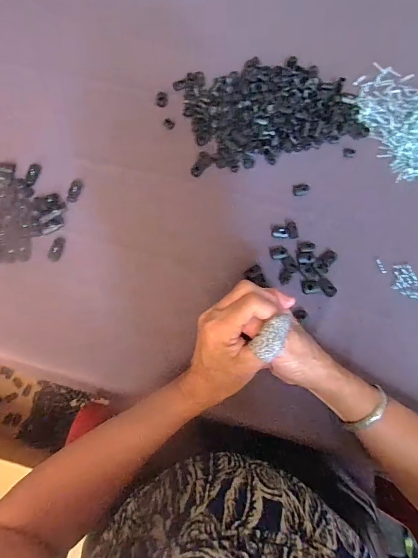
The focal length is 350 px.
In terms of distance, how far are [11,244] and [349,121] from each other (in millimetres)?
493

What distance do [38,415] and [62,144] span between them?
67.6cm

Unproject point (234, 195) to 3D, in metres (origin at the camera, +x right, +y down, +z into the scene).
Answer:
(0.034, -0.110, 0.479)

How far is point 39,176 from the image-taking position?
466 mm

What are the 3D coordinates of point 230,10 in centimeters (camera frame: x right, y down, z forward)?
(3.5, -44.6, 61.6)

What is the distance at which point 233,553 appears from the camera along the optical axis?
27.1 cm

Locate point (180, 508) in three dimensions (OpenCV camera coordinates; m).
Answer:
(-0.029, 0.230, 0.336)

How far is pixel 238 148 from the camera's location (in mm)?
493

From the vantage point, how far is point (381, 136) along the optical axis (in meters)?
0.525

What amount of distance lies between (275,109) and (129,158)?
0.698 feet

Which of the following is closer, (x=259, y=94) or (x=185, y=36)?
(x=259, y=94)

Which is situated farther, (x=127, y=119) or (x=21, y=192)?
(x=127, y=119)

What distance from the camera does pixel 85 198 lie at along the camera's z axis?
458mm

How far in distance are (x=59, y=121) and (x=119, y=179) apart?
0.157 meters

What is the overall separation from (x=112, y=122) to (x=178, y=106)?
0.099 meters

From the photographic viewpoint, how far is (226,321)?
0.311m

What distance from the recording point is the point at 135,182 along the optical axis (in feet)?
1.532

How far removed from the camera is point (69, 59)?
587mm

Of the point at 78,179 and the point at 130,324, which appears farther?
the point at 78,179

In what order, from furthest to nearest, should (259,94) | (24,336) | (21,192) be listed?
(259,94)
(21,192)
(24,336)

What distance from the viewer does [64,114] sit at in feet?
1.779

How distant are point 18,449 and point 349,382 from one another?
0.817 meters

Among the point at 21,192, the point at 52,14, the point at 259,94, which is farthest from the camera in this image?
the point at 52,14
